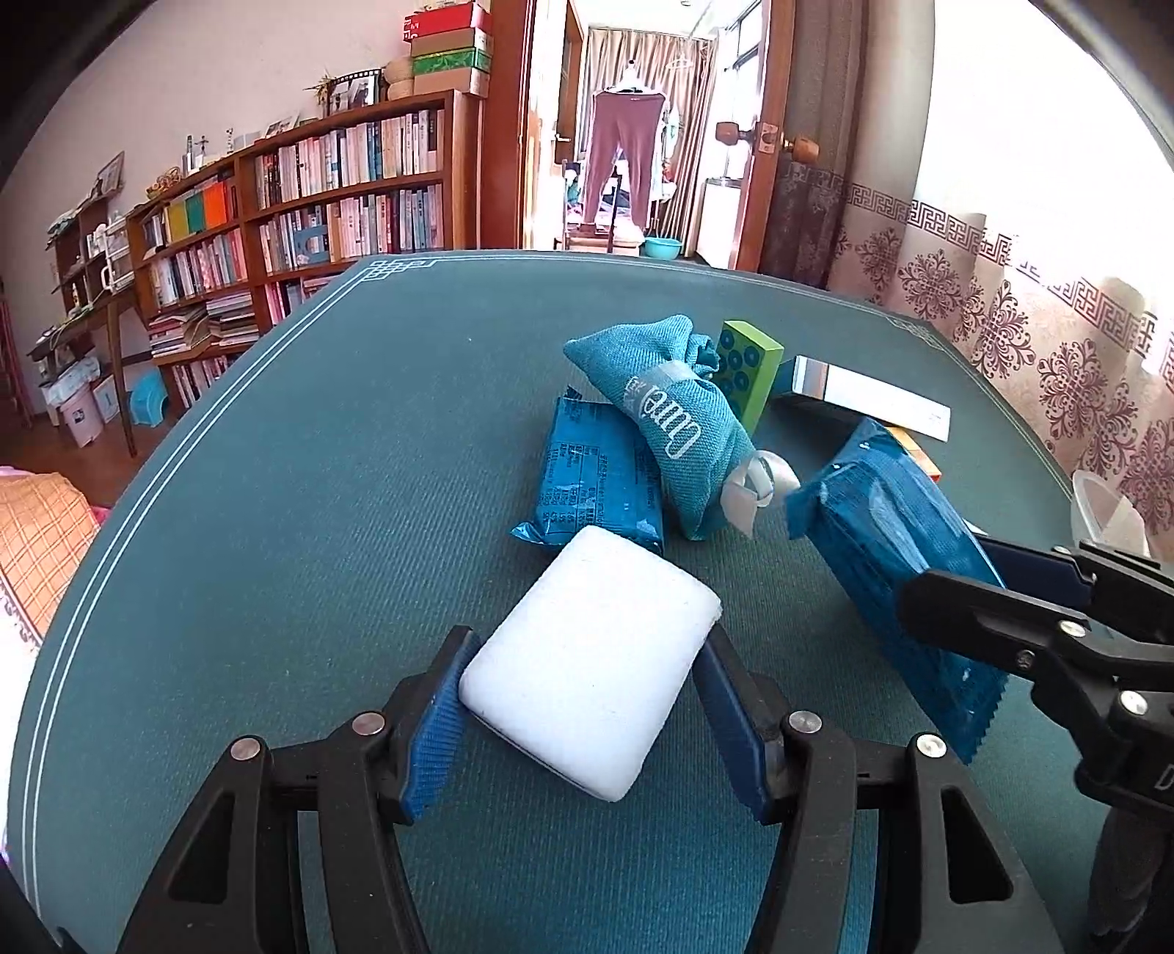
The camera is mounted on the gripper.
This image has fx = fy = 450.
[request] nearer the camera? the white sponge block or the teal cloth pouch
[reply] white sponge block
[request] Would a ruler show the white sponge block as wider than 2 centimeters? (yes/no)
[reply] Yes
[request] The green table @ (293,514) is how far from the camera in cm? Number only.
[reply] 17.2
